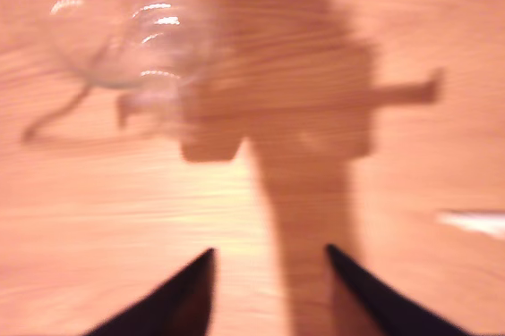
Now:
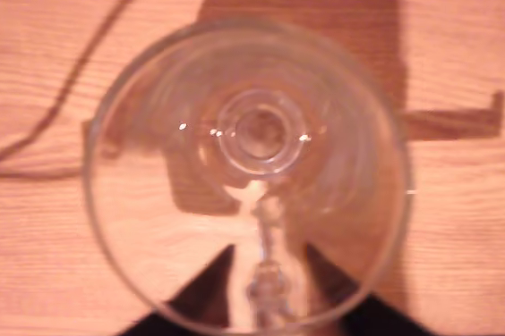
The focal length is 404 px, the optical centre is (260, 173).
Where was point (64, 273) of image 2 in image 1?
[41, 171]
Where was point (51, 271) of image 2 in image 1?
[31, 170]
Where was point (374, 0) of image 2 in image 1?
out of view
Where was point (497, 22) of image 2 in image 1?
out of view
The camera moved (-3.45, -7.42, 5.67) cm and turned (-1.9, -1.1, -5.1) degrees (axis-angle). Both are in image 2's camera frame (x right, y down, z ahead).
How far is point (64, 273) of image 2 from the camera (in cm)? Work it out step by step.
In image 1: (41, 171)
Lens distortion: small
With the camera's turn undone = (41, 171) rotated by (1.9, 1.1, 5.1) degrees = (52, 139)
Shift in y = 139 - 273 = -134 px
Pixels from centre = 139 - 173 = -34 px
Depth = (focal length × move down - pixels from centre × move ahead) / shift = (404 × (-7.42) - (-34) × 5.67) / (-134) = (-2997.68 - (-192.78)) / (-134) = -2804.9 / (-134) = 20.9 cm
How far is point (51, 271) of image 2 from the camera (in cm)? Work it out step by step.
In image 1: (31, 170)
Lens distortion: small
With the camera's turn undone = (31, 170) rotated by (1.9, 1.1, 5.1) degrees = (43, 137)
Shift in y = 137 - 271 = -134 px
Pixels from centre = 137 - 173 = -36 px
Depth = (focal length × move down - pixels from centre × move ahead) / shift = (404 × (-7.42) - (-36) × 5.67) / (-134) = (-2997.68 - (-204.12)) / (-134) = -2793.56 / (-134) = 20.8 cm
